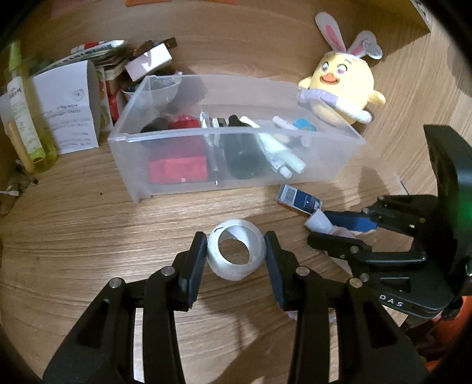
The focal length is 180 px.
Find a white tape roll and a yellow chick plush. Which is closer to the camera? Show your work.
White tape roll: at (243, 231), depth ≈ 11.5 cm
Yellow chick plush: at (341, 73), depth ≈ 25.5 cm
Depths: 11.5 < 25.5
Answer: white tape roll
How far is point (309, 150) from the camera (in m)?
0.164
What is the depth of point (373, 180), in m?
0.251
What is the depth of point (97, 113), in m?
0.188
